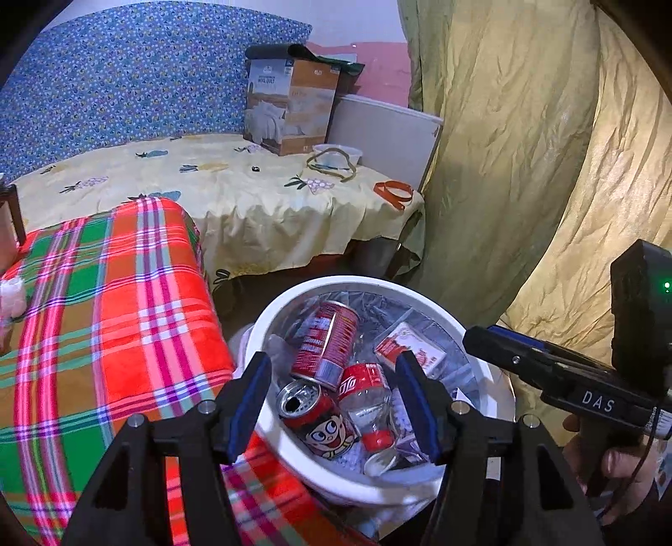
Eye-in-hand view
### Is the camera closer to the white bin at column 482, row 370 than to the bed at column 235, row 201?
yes

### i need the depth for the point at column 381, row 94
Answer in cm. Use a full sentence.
The distance from the camera to the point at column 381, row 94 comes out to 101.0 centimeters.

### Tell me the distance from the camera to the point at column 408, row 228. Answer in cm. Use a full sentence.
Along the camera's viewing axis, the point at column 408, row 228 is 103.7 centimeters out.

